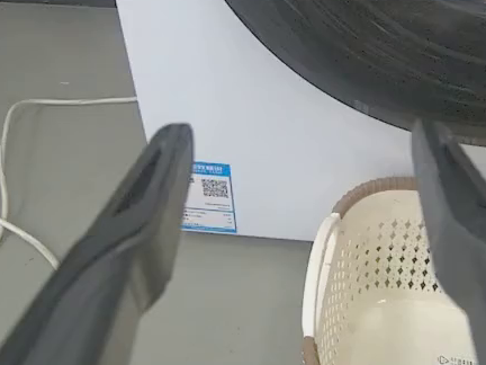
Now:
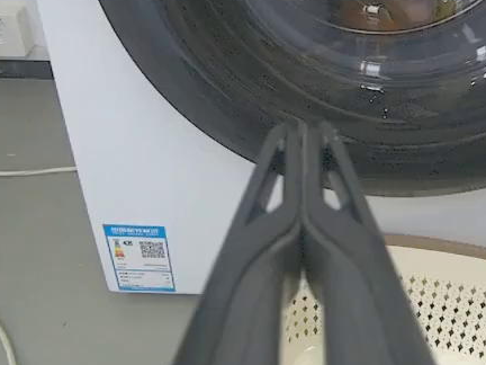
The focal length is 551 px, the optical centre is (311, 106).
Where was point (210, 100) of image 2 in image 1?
[294, 23]
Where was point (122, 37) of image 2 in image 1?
out of view
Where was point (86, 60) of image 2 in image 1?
out of view
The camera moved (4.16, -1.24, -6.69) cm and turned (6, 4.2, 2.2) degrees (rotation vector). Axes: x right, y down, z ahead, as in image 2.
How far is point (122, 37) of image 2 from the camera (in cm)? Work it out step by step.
Match in image 1: out of view, so can't triangulate
Depth ≈ 44.0 cm
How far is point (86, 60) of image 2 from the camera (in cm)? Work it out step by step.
Match in image 1: out of view, so can't triangulate
Depth ≈ 48.5 cm
